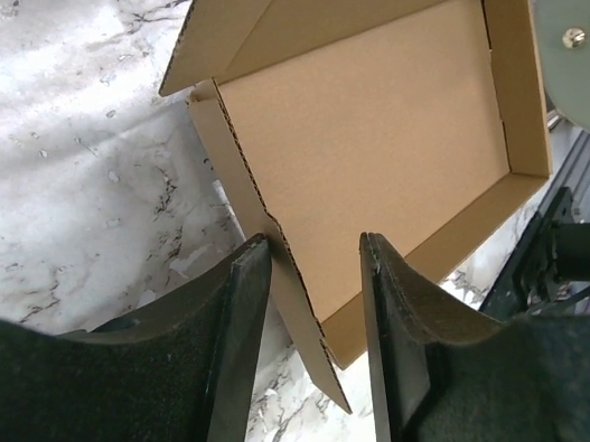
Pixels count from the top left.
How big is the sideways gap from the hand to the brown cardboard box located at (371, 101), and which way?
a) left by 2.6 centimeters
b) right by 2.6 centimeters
b
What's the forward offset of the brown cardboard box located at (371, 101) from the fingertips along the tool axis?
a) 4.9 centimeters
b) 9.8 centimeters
b
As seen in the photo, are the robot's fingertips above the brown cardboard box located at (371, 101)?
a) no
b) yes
a
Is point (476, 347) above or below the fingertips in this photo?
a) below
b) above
a
